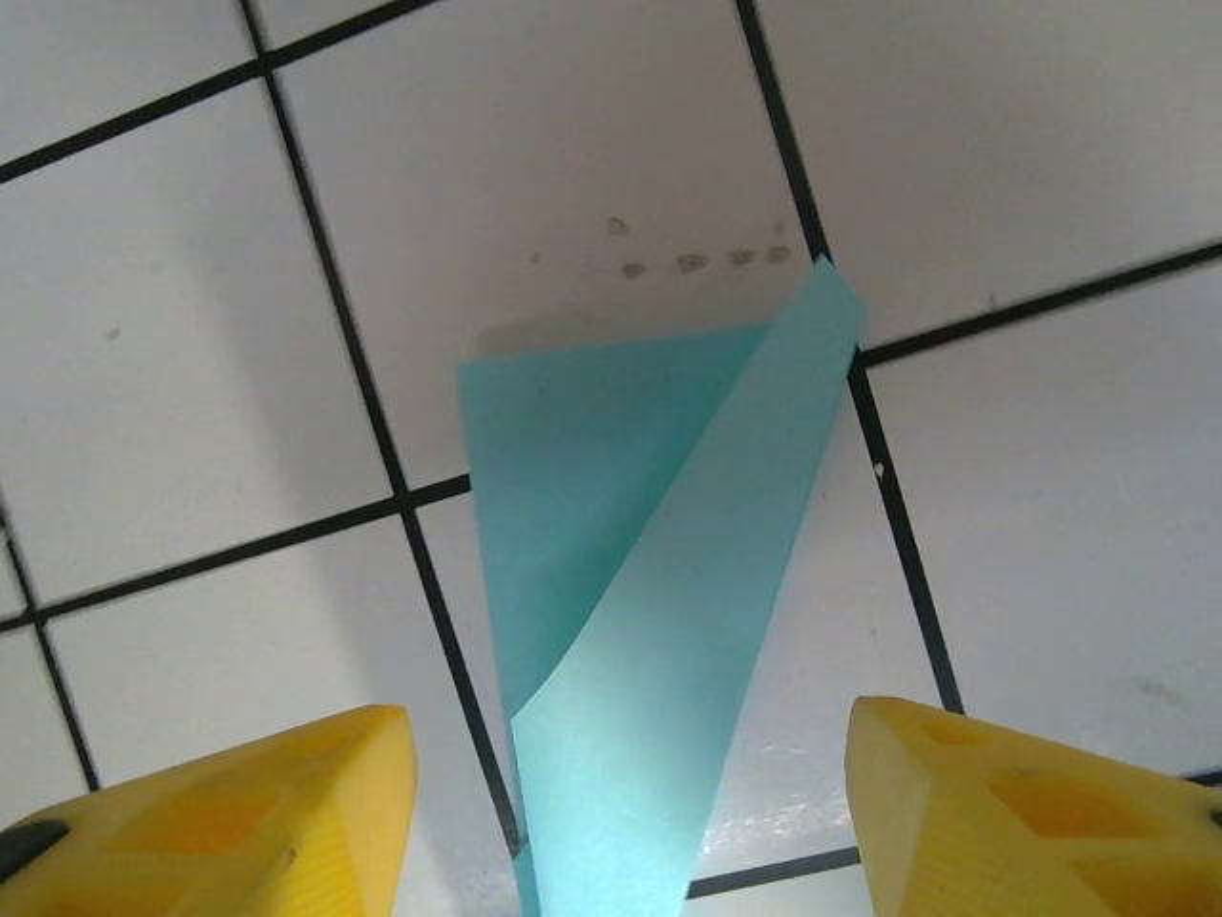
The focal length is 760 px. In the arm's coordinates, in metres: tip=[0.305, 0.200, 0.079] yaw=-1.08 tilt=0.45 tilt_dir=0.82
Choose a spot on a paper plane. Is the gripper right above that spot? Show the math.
Paper plane: at (650, 612)
Where the gripper would land: (672, 619)
Offset right in the picture ≈ -0.005 m
Offset up in the picture ≈ 0.001 m
Picture right, in the arm's axes = (cos(yaw), sin(yaw)) = (cos(-1.08), sin(-1.08)) = (0.471, -0.882)
Picture up, in the arm's axes = (-sin(yaw), cos(yaw)) = (0.882, 0.471)
Move = offset right * picture right + offset up * picture up = -0.005 * (0.471, -0.882) + 0.001 * (0.882, 0.471) = (-0.001, 0.005) m
Target = tip + move = (0.305, 0.200) + (-0.001, 0.005) = (0.304, 0.205) m
Length of the move = sqrt((-0.001)^2 + 0.005^2) = 0.005 m
Lined up (within 0.02 m)? 0.005 < 0.02, so yes
